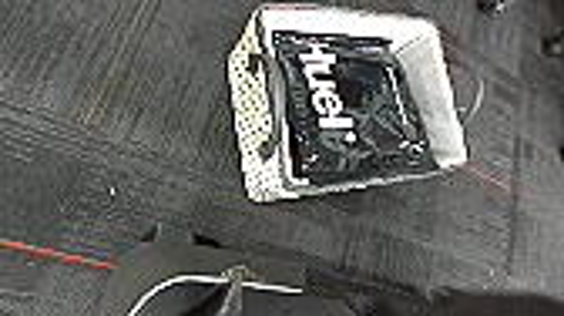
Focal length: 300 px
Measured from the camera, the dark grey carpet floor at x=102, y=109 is 486 millimeters away.
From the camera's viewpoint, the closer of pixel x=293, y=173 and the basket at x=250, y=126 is pixel x=293, y=173.
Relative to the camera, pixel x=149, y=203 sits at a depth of 495 millimeters.
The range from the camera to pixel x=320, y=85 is 477 millimeters.
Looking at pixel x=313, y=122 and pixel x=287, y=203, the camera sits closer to pixel x=313, y=122.
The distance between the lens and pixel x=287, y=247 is 584 millimeters.
